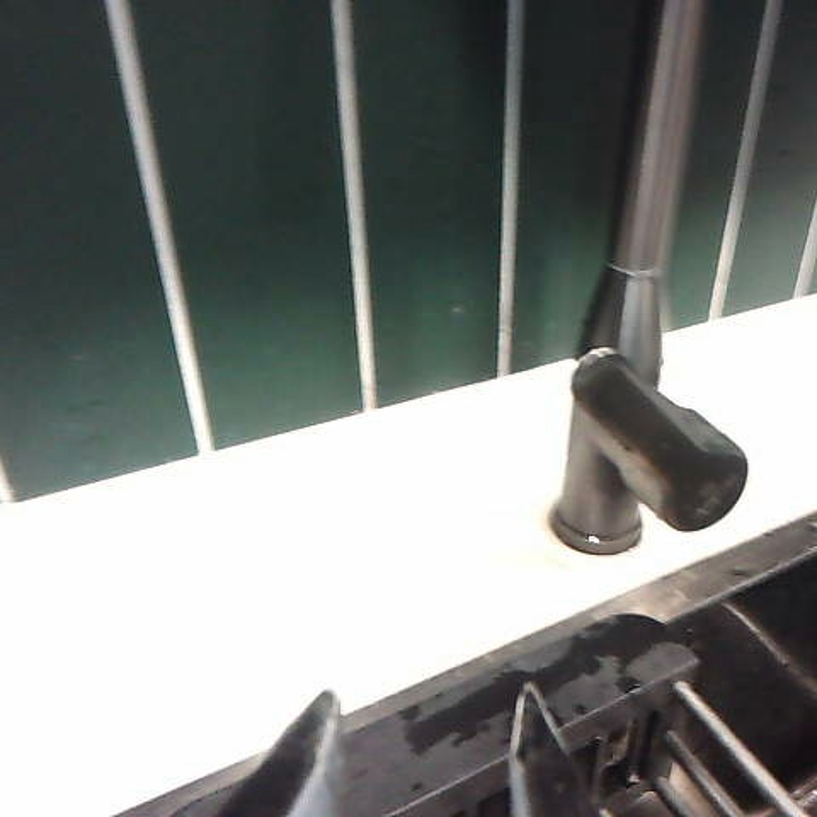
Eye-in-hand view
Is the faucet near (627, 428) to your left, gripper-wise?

no

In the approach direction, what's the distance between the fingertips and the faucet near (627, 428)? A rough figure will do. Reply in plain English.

Estimated 17 cm.

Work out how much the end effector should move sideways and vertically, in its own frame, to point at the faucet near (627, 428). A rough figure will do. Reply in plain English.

Shift 5 cm right and 6 cm down.

